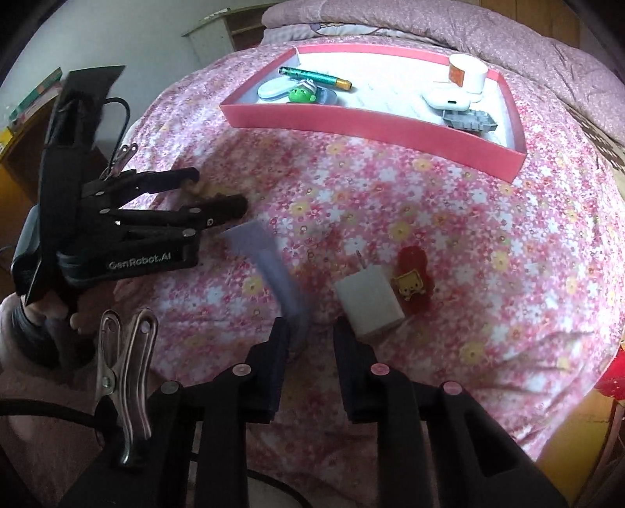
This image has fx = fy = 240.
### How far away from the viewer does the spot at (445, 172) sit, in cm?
14.7

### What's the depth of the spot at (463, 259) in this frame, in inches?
4.8

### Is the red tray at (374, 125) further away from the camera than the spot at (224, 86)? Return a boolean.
False

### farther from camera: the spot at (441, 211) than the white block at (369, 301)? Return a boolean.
True

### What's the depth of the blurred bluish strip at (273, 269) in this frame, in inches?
5.6

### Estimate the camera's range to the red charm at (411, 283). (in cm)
11.5

